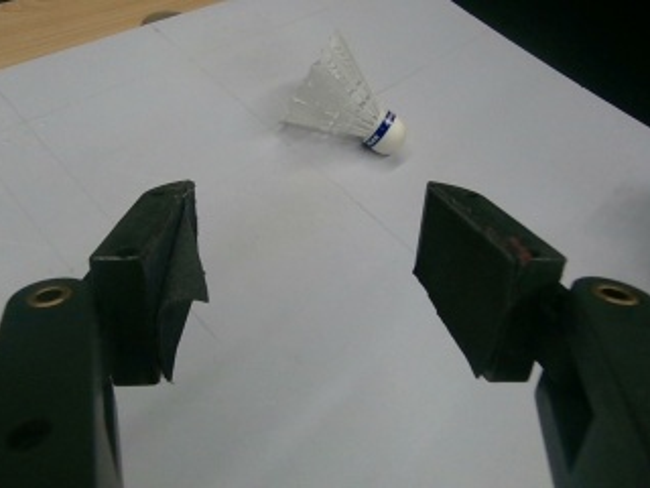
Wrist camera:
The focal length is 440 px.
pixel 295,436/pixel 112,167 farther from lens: pixel 112,167
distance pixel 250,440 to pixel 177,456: 1.2 inches
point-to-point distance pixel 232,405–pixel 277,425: 0.8 inches
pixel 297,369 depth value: 8.1 inches
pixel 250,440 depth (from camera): 7.2 inches
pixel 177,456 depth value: 6.8 inches
